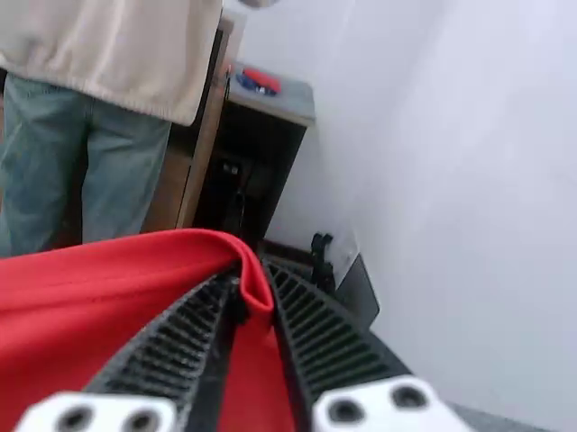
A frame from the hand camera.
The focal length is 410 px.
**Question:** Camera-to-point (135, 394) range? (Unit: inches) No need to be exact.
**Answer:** 3

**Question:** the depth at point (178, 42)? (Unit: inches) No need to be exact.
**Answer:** 31

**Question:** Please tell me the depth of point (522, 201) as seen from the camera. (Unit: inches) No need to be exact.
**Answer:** 31

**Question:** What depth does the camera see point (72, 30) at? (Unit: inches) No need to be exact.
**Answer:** 30

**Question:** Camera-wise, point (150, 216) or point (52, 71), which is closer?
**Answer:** point (52, 71)

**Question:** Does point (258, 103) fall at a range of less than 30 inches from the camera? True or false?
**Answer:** false

